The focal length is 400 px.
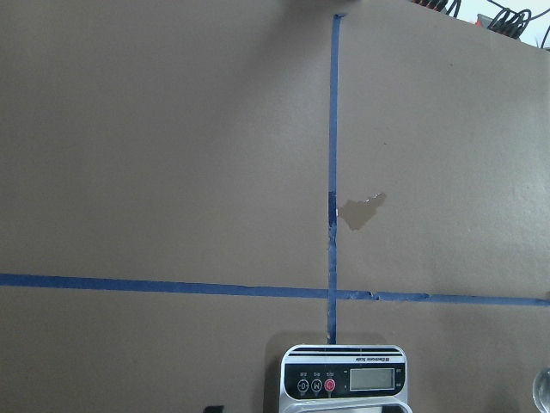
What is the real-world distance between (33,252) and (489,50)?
645mm

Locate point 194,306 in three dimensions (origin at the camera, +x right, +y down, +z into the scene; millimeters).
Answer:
(-77, 94, 383)

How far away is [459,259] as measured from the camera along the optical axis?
51.2 cm

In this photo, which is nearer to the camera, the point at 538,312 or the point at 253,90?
the point at 253,90

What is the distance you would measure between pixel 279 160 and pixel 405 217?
175 millimetres

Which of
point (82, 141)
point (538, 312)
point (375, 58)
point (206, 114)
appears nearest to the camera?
point (82, 141)

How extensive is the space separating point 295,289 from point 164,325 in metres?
0.14

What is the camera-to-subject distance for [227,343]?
38.9 cm

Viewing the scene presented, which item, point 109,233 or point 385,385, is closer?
point 109,233

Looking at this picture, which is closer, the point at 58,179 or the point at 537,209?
the point at 58,179

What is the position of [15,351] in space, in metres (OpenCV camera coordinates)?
(-0.213, 0.117, 0.326)

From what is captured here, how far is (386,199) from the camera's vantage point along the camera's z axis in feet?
1.59

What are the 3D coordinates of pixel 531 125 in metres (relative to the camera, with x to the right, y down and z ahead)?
(0.388, -0.127, 0.604)

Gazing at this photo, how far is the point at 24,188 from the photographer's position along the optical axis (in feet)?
1.14

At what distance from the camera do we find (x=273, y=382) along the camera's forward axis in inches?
15.73

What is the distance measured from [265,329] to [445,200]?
0.952ft

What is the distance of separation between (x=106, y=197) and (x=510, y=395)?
0.54m

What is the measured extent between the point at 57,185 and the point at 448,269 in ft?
1.47

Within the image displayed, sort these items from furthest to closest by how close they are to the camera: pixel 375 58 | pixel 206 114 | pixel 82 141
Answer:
pixel 375 58
pixel 206 114
pixel 82 141

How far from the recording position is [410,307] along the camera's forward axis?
1.551 ft

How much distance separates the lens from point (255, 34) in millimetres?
455

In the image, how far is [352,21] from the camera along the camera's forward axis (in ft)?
1.67

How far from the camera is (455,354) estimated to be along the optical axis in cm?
48.5
